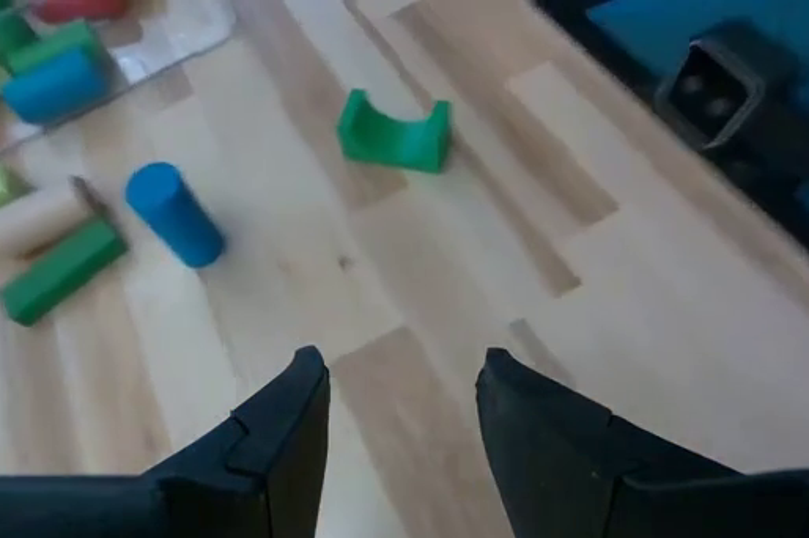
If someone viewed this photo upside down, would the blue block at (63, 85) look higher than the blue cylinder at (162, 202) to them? no
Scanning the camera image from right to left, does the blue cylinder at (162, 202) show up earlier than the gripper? no
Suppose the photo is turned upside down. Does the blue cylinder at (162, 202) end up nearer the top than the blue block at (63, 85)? yes
